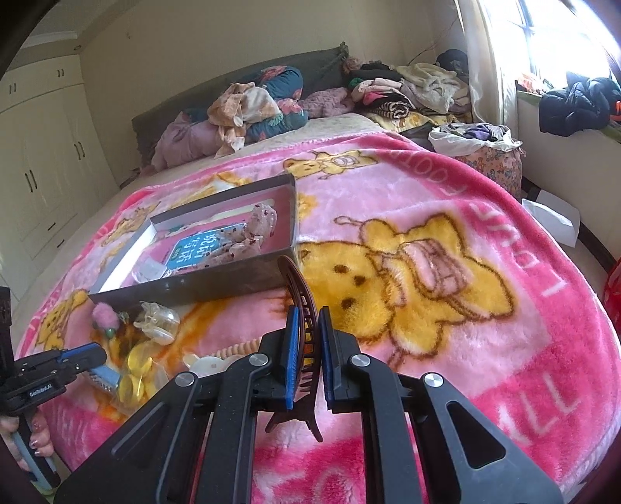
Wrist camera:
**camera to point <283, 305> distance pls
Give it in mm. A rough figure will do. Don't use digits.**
Two hundred four millimetres

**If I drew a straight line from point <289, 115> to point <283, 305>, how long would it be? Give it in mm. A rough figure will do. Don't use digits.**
One thousand one hundred eighty millimetres

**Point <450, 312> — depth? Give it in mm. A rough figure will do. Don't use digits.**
One hundred sixty-two millimetres

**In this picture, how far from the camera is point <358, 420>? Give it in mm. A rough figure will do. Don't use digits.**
One hundred sixteen millimetres

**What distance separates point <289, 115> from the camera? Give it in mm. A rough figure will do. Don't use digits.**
One thousand ninety-four millimetres

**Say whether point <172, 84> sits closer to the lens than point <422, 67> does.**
No

